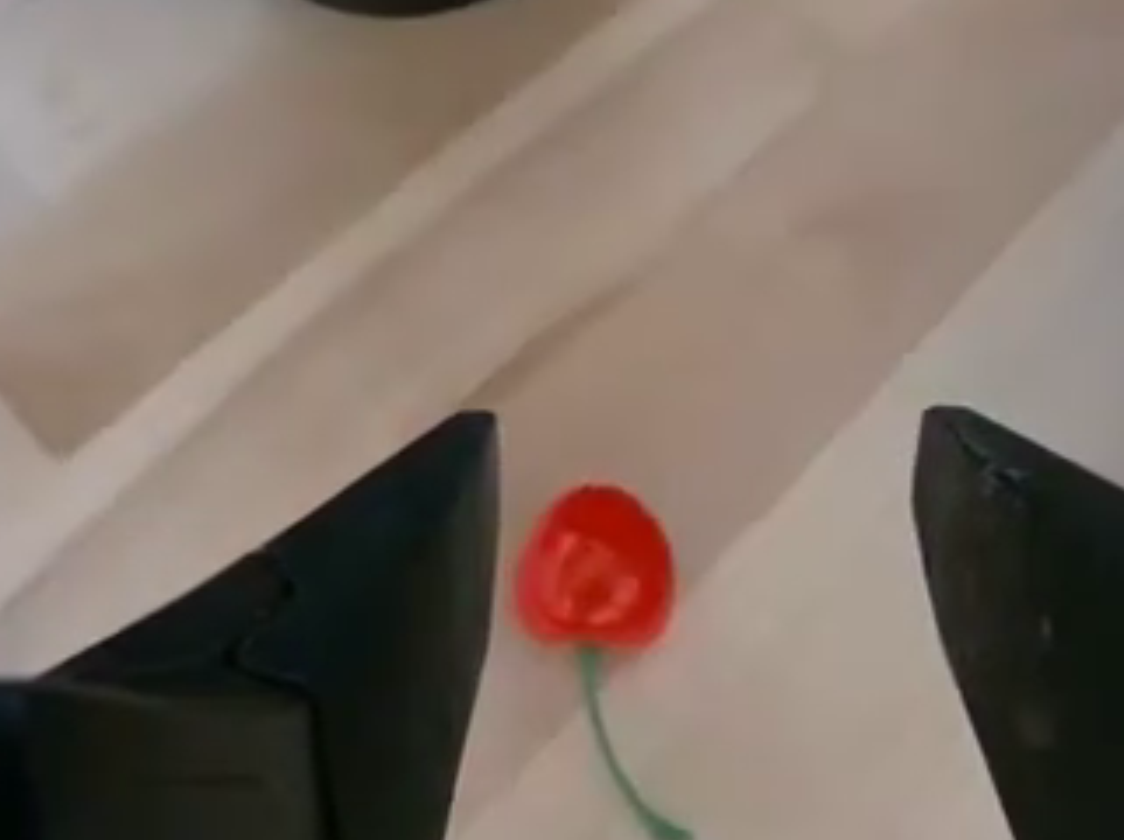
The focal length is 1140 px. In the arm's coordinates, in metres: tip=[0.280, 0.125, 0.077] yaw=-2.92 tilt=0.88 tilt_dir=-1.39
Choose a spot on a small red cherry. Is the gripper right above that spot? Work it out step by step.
Small red cherry: pixel (590, 572)
Where the gripper would land: (630, 632)
Offset right in the image ≈ -0.006 m
Offset up in the image ≈ 0.007 m
Image right, in the arm's axes = (cos(yaw), sin(yaw)) = (cos(-2.92), sin(-2.92)) = (-0.976, -0.220)
Image up, in the arm's axes = (-sin(yaw), cos(yaw)) = (0.220, -0.976)
Move = offset right × image right + offset up × image up = -0.006 × (-0.976, -0.220) + 0.007 × (0.220, -0.976) = (0.007, -0.006) m
New position = tip + move = (0.280, 0.125) + (0.007, -0.006) = (0.287, 0.119) m
Distance to move = √(0.007² + (-0.006)²) = 0.009 m
Lined up (within 0.02 m)? 0.009 < 0.02, so yes
